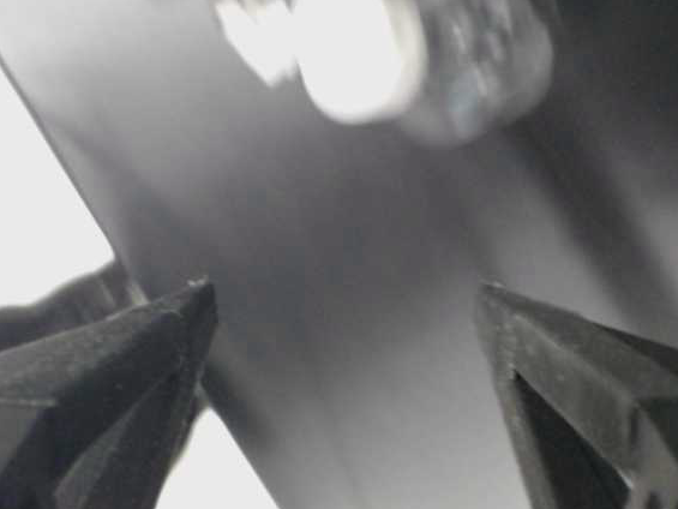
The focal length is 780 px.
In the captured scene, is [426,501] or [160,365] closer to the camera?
[160,365]

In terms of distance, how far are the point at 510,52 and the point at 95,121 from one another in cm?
31.6

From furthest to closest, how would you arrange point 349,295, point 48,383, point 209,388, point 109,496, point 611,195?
point 209,388 → point 349,295 → point 611,195 → point 109,496 → point 48,383

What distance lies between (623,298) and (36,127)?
1.300ft

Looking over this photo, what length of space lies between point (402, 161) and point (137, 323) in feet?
1.061

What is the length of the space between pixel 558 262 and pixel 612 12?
125 mm

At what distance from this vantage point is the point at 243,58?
459 mm

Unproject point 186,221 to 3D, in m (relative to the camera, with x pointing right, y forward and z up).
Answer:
(-0.099, 0.510, 0.022)

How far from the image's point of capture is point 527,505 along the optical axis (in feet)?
1.501

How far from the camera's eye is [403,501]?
19.52 inches

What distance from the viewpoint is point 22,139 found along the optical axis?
1.800 feet

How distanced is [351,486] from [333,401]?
62 millimetres

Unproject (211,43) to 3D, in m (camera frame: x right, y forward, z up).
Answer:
(-0.075, 0.466, 0.125)

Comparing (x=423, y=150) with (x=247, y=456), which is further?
(x=247, y=456)

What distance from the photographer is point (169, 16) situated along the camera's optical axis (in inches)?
18.59

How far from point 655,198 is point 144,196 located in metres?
0.315

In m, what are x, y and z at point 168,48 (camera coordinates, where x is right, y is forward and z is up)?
(-0.104, 0.479, 0.125)

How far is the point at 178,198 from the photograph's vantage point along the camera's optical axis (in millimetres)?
508

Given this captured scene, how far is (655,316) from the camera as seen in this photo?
0.396 m

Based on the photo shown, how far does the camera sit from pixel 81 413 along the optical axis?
9.4 centimetres

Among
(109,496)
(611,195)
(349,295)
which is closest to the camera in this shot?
(109,496)

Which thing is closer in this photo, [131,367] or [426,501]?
[131,367]

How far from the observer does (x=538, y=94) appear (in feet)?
1.287
